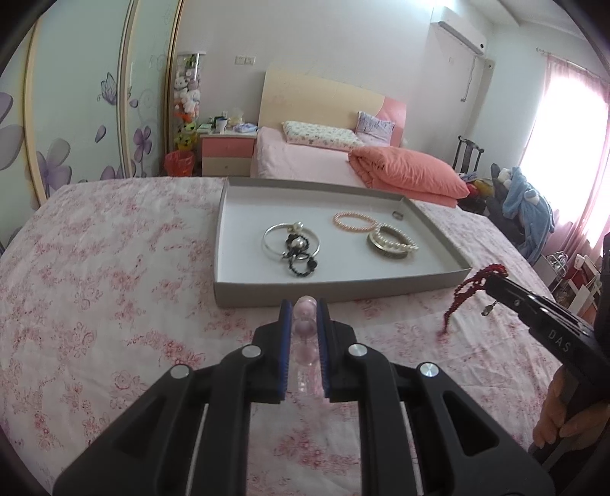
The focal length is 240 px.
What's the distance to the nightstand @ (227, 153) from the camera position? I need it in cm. 174.2
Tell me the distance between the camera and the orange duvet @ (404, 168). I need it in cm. 115.4
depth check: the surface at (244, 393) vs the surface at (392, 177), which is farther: surface at (392, 177)
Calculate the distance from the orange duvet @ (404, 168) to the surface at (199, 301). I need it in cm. 125.6
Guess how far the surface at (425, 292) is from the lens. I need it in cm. 26.6
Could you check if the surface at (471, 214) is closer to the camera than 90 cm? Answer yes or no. yes
